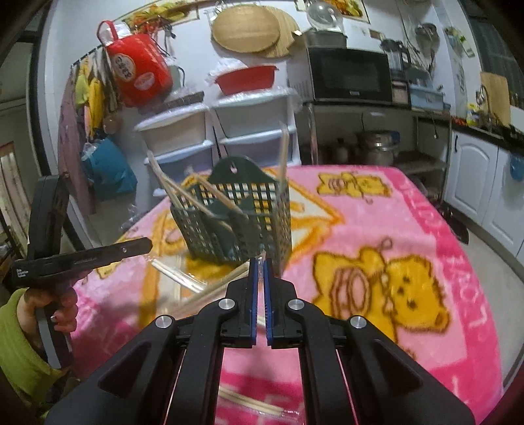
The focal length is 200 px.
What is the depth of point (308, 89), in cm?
75.3
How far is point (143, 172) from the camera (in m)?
1.083
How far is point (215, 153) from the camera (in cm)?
86.5
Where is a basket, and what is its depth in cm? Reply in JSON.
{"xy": [266, 226], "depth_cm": 24.7}
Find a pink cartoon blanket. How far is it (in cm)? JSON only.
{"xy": [375, 253], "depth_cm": 28.4}
